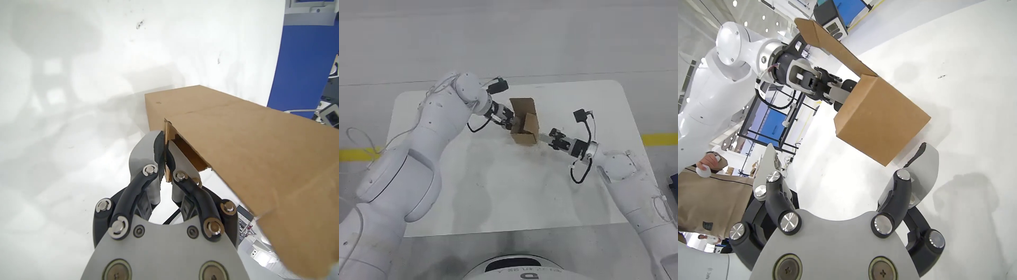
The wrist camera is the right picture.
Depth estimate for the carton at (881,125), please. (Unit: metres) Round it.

The camera is 0.15m from the carton at (881,125).

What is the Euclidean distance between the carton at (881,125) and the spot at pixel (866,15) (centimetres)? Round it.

Estimated: 408cm.

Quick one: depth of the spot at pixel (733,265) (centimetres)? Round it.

That's 30cm.

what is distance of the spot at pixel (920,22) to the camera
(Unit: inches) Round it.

That's 49in.

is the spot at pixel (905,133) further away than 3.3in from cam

yes

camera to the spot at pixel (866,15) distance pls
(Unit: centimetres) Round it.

Depth: 287cm.

